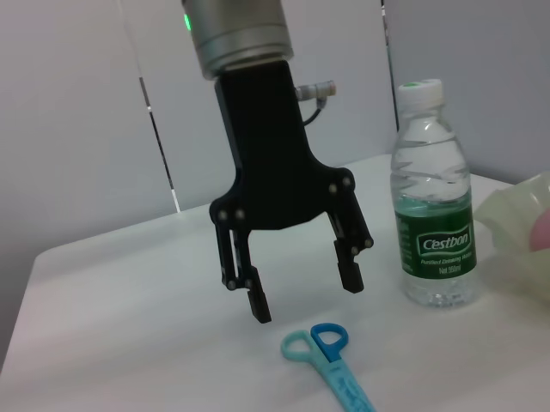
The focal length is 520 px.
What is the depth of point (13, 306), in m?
0.80
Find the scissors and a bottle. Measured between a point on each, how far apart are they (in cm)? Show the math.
Scissors: pixel (331, 365), depth ~ 36.9 cm
Bottle: pixel (434, 215), depth ~ 39.1 cm
Difference in the image plane ~ 13.2 cm
Depth difference = 39.1 - 36.9 = 2.2 cm
Distance = sqrt(difference in the image plane**2 + depth difference**2) = sqrt(13.2**2 + 2.2**2) = 13.4 cm
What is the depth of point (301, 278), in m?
0.52
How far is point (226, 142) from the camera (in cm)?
83.3
